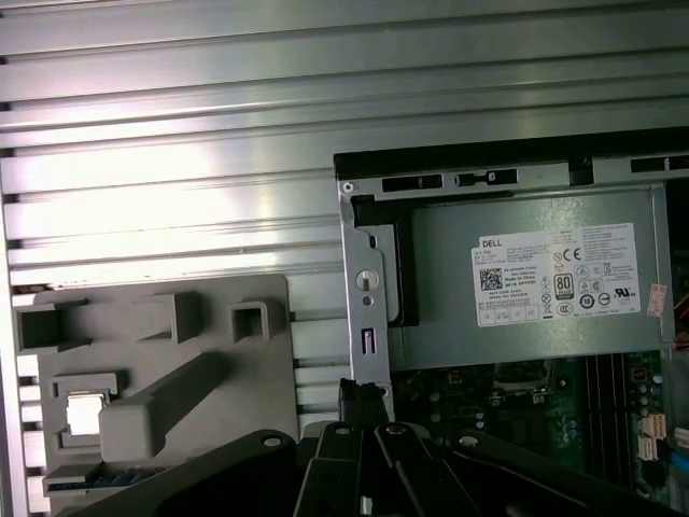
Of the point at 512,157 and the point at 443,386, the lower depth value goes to the point at 512,157.
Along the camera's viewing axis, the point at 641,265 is 7.8 in out.
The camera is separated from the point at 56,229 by 14.4 in.
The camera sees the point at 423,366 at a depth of 8.0 in.
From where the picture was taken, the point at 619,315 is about 7.9 in away.
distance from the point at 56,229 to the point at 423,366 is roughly 13.4 in
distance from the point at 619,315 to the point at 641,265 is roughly 1.0 in
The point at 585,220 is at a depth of 7.8 in.
